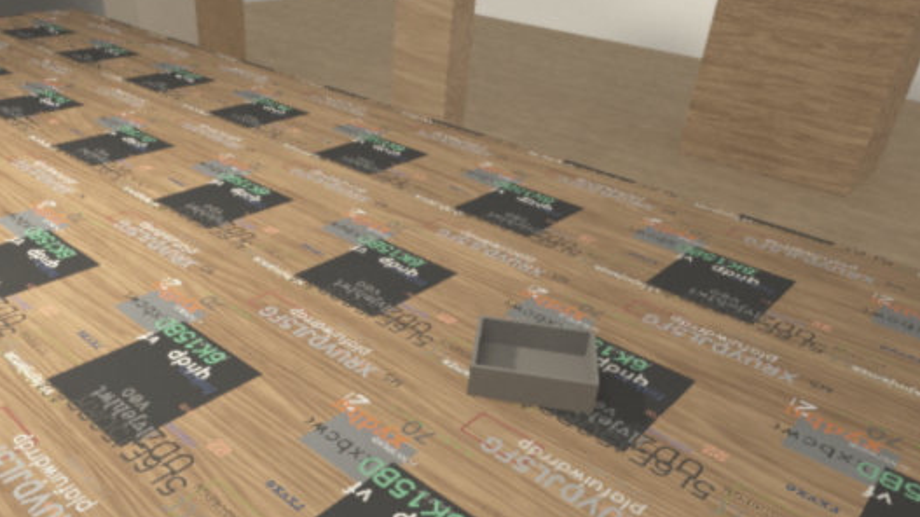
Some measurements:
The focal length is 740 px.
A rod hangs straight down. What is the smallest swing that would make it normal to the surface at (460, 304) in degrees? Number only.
0
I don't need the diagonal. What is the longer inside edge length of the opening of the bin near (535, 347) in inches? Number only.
2.8
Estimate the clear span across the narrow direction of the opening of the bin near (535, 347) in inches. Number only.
2.2
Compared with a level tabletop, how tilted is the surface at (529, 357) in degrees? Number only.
2
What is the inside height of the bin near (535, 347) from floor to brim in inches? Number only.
0.8
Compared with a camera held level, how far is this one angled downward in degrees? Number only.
27
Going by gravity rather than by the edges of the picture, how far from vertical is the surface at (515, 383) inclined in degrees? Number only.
1
